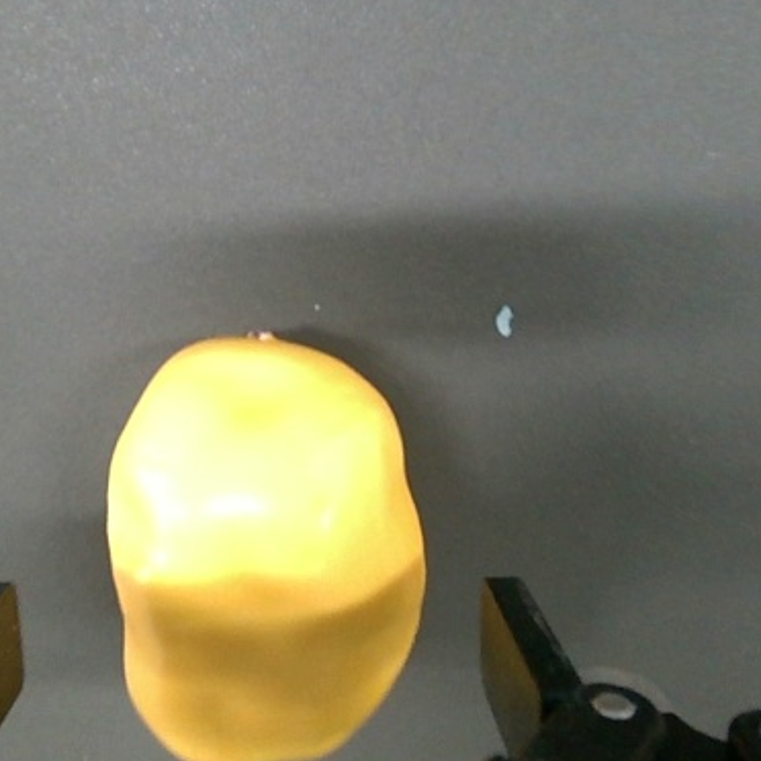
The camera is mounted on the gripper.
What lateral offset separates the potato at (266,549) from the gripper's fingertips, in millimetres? 4 to the right
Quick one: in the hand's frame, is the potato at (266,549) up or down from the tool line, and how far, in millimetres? 25 up
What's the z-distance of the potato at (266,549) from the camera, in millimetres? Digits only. 143
